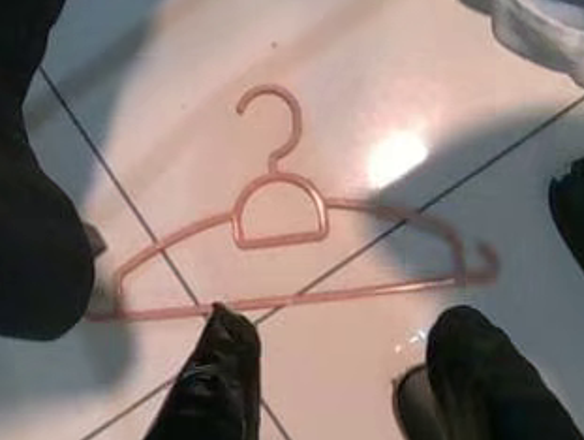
Q: Quick one: depth of the surface at <573, 331>?
A: about 63.3 centimeters
Q: What distance is the surface at <211, 245> from the camera at?
A: about 68.1 centimeters
Q: So how far away from us is the surface at <434, 350> in this picture?
A: about 10.1 centimeters
Q: Depth to the surface at <199, 27>, please.
A: about 69.9 centimeters
Q: Measure the straight-line distance from the surface at <107, 384> to the surface at <228, 141>.
A: about 23.8 centimeters
